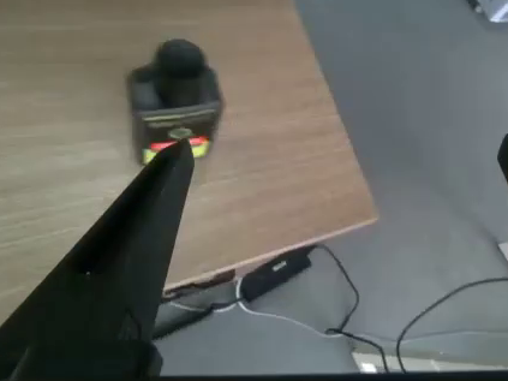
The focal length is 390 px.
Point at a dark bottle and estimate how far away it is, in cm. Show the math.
Position in the image: (172, 101)
Edge pixels: (130, 104), (222, 95)
Apparent span = √((222 - 130)² + (104 - 95)²) = 92 px
Real span ≈ 6.1 cm
Depth = focal length · real span / apparent span = 390 · 6.1 / 92 = 25.9 cm
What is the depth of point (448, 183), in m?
1.50
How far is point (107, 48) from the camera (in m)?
0.37
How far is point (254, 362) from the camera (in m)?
1.01
